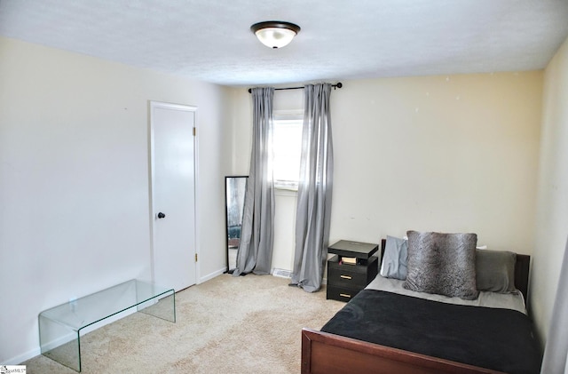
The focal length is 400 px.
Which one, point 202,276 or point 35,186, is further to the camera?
point 202,276

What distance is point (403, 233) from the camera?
4.35m

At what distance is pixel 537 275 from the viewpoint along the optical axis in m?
3.27

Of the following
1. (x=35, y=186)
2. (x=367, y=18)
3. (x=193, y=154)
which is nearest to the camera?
(x=367, y=18)

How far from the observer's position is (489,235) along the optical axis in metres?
3.96

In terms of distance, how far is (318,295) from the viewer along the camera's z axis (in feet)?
14.7

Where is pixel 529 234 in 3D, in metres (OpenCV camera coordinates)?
(2.33, 0.46, 3.81)

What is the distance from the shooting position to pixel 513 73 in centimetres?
380

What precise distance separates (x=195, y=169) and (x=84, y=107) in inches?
59.1

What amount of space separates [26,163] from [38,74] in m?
0.70

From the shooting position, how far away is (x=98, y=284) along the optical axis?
3.64 m

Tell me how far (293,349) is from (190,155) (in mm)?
2452

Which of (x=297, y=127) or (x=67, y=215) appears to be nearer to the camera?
(x=67, y=215)

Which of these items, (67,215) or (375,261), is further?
(375,261)

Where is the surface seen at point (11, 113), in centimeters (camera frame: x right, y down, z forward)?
(-201, -54, 295)

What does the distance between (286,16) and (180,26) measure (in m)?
0.71

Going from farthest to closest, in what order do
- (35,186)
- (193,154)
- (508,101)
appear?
(193,154)
(508,101)
(35,186)

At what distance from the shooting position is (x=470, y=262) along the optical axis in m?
3.38

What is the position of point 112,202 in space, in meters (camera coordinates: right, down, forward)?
(-1.60, 0.14, 3.72)

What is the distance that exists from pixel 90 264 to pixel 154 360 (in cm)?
108

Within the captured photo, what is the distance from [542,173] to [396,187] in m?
1.37

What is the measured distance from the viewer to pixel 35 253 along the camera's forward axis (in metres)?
3.14

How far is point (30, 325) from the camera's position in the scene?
3.13 metres
